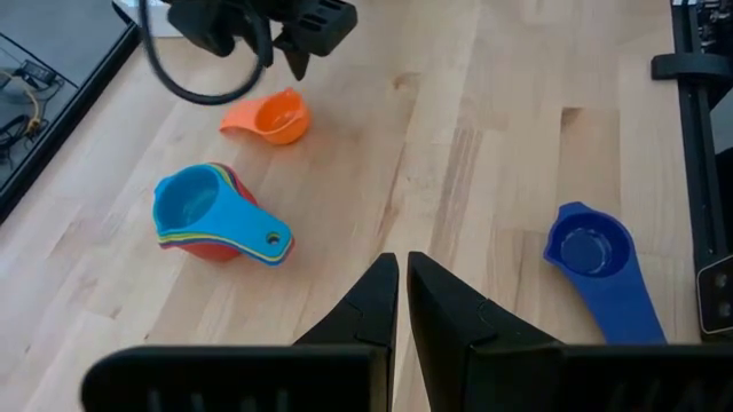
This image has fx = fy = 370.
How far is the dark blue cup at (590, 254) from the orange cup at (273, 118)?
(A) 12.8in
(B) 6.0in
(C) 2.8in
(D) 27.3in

(A) 12.8in

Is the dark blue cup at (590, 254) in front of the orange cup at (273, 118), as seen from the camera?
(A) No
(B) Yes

(B) Yes

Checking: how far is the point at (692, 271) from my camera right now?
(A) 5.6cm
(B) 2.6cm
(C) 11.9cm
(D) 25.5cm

(D) 25.5cm

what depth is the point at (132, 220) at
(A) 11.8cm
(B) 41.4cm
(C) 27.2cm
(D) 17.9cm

(B) 41.4cm

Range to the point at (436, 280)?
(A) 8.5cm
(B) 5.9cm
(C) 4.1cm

(A) 8.5cm

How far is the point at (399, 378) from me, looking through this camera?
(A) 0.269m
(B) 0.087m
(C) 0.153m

(A) 0.269m

